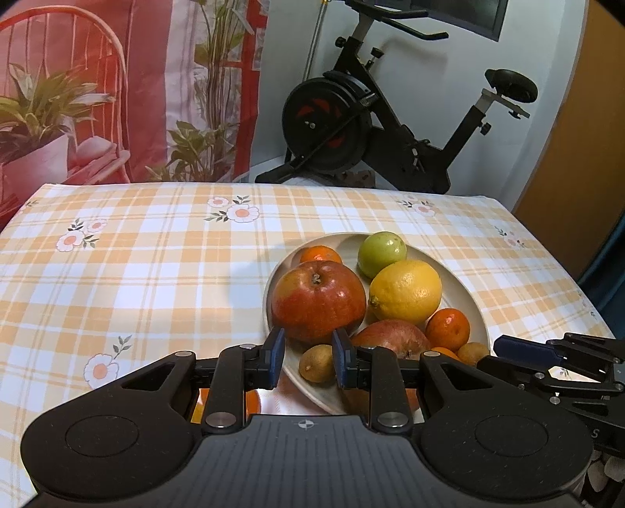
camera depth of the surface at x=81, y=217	282 millimeters.
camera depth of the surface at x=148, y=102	491 millimeters.
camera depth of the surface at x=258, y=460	48 millimeters.
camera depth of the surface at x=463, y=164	1195 millimeters.
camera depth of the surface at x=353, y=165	1282 millimeters.
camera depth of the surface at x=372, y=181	1401 millimeters.
